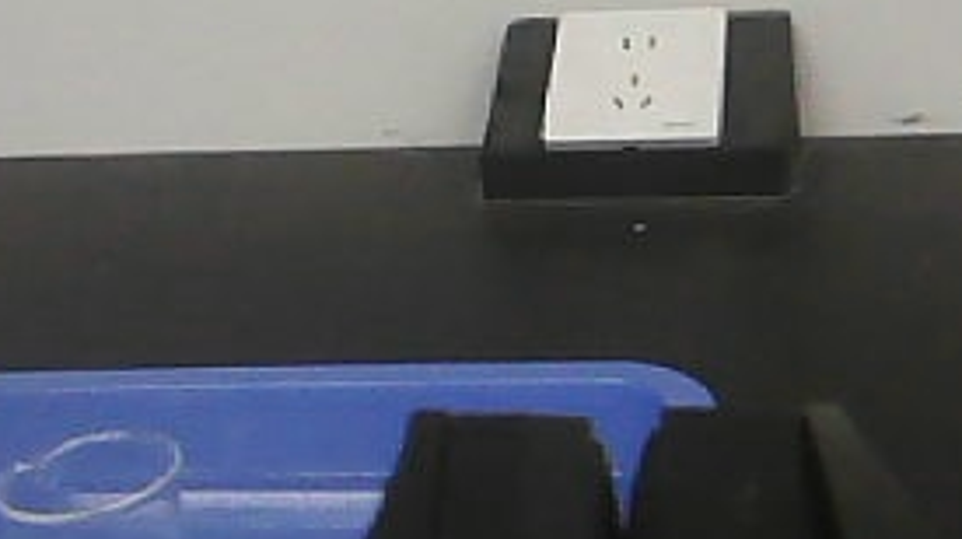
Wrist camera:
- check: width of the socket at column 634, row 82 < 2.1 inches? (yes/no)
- no
